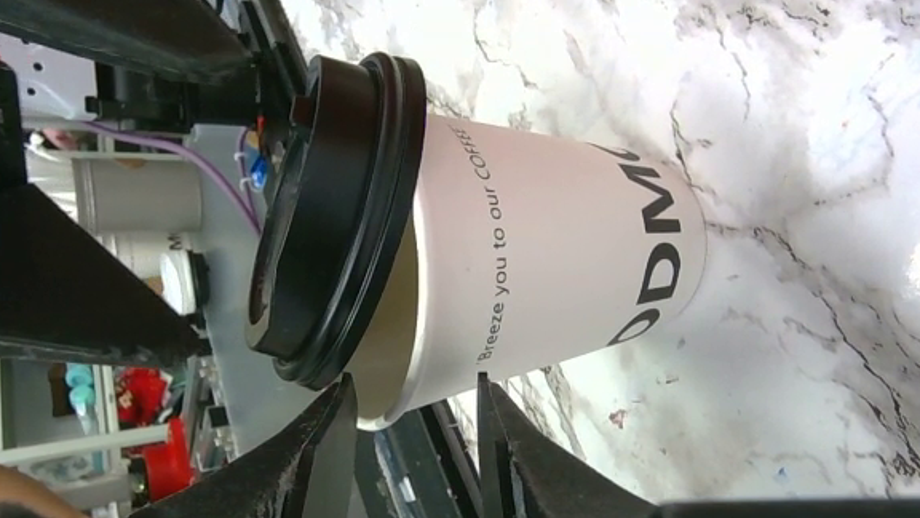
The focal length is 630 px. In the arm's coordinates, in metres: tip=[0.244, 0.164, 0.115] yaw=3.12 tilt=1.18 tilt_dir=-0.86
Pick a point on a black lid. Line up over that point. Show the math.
Black lid: pixel (348, 170)
Spot straight below the gripper: (416, 399)
Gap right in the image ≈ 0.005 m (as if seen from straight overhead; perspective puts the point's pixel left of the landing spot)
Gap up in the image ≈ 0.052 m
Image right, in the arm's axes = (cos(yaw), sin(yaw)) = (cos(3.12), sin(3.12)) = (-1.000, 0.022)
Image up, in the arm's axes = (-sin(yaw), cos(yaw)) = (-0.022, -1.000)
Move = gap right × image right + gap up × image up = 0.005 × (-1.000, 0.022) + 0.052 × (-0.022, -1.000) = (-0.006, -0.052) m
Target = tip + move = (0.244, 0.164) + (-0.006, -0.052) = (0.238, 0.112) m
Length of the move = √((-0.006)² + (-0.052)²) = 0.052 m
Already lined up (within 0.02 m)? 0.052 ≥ 0.02, so no
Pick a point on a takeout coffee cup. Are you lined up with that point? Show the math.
Takeout coffee cup: pixel (438, 250)
Spot straight below the gripper: (416, 399)
Gap right in the image ≈ 0.014 m
Gap up in the image ≈ 0.035 m
Image right, in the arm's axes = (cos(yaw), sin(yaw)) = (cos(3.12), sin(3.12)) = (-1.000, 0.022)
Image up, in the arm's axes = (-sin(yaw), cos(yaw)) = (-0.022, -1.000)
Move = gap right × image right + gap up × image up = 0.014 × (-1.000, 0.022) + 0.035 × (-0.022, -1.000) = (-0.015, -0.035) m
Target = tip + move = (0.244, 0.164) + (-0.015, -0.035) = (0.229, 0.129) m
Length of the move = √((-0.015)² + (-0.035)²) = 0.038 m
Lined up (within 0.02 m)? 0.038 ≥ 0.02, so no
